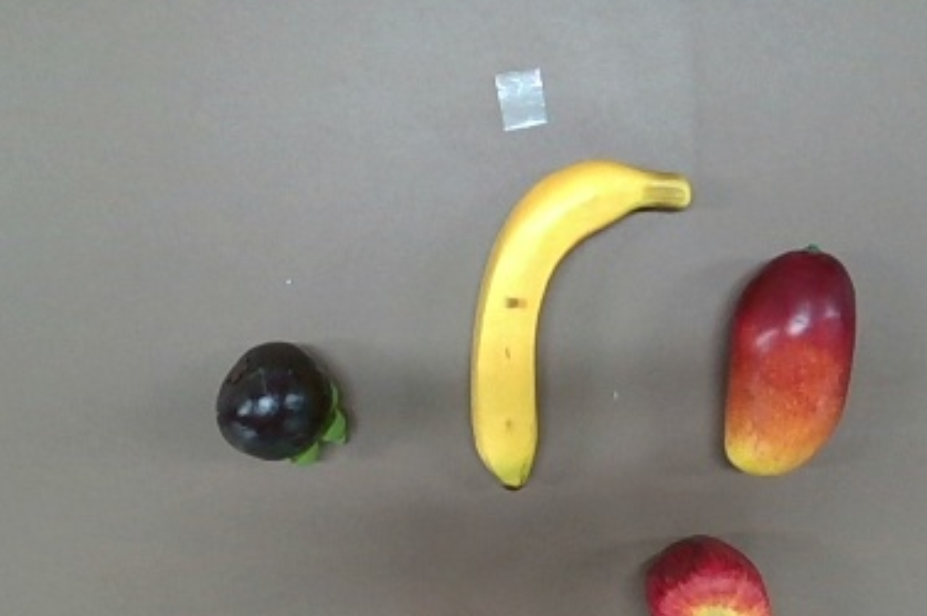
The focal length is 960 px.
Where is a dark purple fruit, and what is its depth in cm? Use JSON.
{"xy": [279, 410], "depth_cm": 48.4}
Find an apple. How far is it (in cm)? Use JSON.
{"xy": [706, 590], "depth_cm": 49.6}
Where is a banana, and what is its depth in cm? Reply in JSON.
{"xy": [585, 195], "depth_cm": 49.5}
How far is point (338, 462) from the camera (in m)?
0.550
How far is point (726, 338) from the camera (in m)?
0.533
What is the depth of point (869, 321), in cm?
52.8
